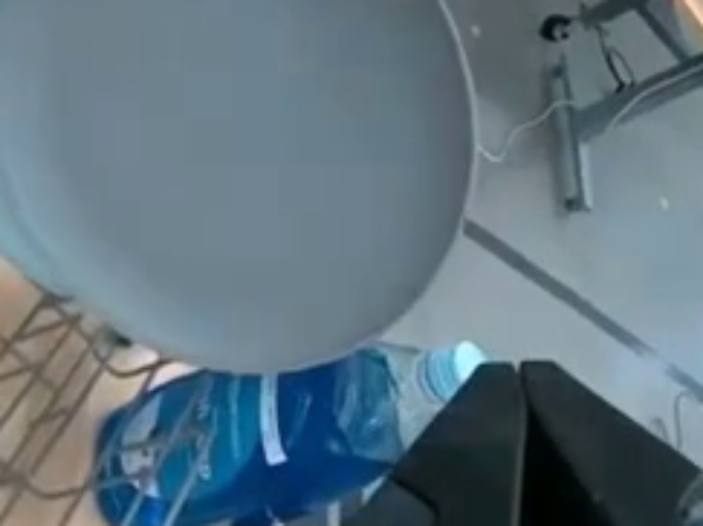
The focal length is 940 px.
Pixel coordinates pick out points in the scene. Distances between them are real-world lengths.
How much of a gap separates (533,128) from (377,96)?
273.3cm

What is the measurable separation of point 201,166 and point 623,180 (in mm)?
3252

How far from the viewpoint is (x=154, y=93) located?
482 mm

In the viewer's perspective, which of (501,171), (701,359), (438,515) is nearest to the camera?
(438,515)

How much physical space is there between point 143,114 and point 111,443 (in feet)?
0.800

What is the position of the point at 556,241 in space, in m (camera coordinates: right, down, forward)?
(0.666, -0.071, 2.972)

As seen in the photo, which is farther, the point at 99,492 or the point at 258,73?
the point at 99,492

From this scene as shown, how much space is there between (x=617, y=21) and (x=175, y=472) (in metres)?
3.423

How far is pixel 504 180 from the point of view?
282.9 centimetres

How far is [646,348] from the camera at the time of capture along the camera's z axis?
3227 millimetres

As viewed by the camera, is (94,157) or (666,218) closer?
(94,157)

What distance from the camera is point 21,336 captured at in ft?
2.016

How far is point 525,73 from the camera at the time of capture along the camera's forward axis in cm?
316.1

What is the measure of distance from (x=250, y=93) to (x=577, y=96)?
3.032m

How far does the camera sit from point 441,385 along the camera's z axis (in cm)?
50.3

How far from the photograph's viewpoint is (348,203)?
473 mm

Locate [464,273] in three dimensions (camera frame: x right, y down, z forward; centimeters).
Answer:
(30.8, 2.6, 250.5)

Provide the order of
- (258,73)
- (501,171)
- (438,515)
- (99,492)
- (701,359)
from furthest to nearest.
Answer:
(701,359) → (501,171) → (99,492) → (258,73) → (438,515)

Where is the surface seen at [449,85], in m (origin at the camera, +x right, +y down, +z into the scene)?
(0.047, -0.083, 0.432)

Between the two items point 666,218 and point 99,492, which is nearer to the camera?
point 99,492

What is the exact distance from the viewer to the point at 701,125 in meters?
4.430

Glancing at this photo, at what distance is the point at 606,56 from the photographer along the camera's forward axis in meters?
3.678
